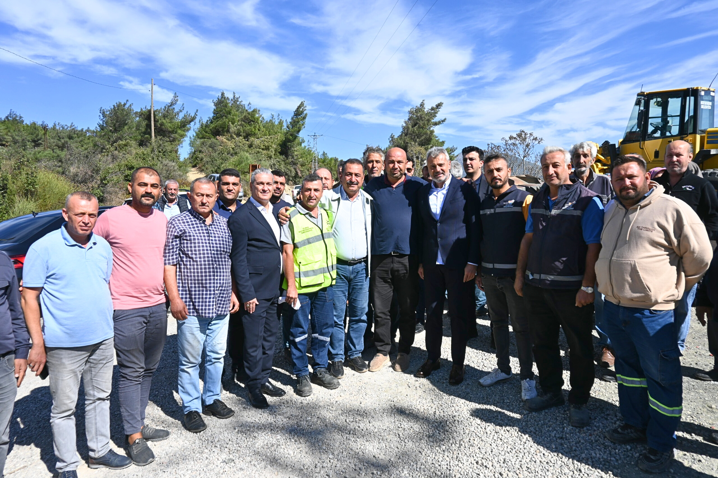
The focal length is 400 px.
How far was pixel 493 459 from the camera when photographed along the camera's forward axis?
118 inches

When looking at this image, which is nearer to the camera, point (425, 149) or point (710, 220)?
point (710, 220)

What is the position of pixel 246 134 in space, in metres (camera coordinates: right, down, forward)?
(-10.99, -10.20, 39.28)

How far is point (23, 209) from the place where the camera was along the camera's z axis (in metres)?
12.9

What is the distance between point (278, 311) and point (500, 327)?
2.61 meters

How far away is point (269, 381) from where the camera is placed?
14.2 feet

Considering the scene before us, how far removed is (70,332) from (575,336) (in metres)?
3.90

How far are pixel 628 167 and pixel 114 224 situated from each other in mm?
3905

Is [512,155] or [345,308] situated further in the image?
[512,155]

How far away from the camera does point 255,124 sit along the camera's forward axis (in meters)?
40.3

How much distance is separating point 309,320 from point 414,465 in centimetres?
203

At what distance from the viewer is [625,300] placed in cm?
298

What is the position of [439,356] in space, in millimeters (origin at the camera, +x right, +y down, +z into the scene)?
(947, 1381, 4711)

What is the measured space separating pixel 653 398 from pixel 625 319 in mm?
584

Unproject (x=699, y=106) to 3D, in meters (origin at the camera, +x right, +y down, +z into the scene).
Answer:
(8.90, -3.46, 10.51)

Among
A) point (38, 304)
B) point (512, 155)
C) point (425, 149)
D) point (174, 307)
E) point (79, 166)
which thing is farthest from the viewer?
point (425, 149)

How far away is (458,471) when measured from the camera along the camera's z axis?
2875 mm

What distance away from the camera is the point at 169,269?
3.30m

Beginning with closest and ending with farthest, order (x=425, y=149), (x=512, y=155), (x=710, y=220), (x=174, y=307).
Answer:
(x=174, y=307), (x=710, y=220), (x=512, y=155), (x=425, y=149)

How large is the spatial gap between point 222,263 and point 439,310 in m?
2.37

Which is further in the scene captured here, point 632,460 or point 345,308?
point 345,308

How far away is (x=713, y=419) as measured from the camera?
11.3 feet

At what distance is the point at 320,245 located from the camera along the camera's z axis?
4.27m
